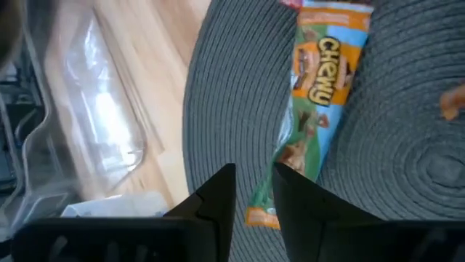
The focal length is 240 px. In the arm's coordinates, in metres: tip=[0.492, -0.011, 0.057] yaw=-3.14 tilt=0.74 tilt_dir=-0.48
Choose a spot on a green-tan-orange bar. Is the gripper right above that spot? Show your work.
Green-tan-orange bar: at (309, 120)
Spot straight below the gripper: (305, 160)
Offset right in the image ≈ 0.012 m
Offset up in the image ≈ 0.025 m
Image right, in the arm's axes = (cos(yaw), sin(yaw)) = (cos(-3.14), sin(-3.14)) = (-1.000, -0.002)
Image up, in the arm's axes = (-sin(yaw), cos(yaw)) = (0.002, -1.000)
Move = offset right × image right + offset up × image up = 0.012 × (-1.000, -0.002) + 0.025 × (0.002, -1.000) = (-0.012, -0.025) m
Target = tip + move = (0.492, -0.011) + (-0.012, -0.025) = (0.480, -0.036) m
Distance to move = √((-0.012)² + (-0.025)²) = 0.028 m
Lined up (within 0.02 m)? 0.028 ≥ 0.02, so no
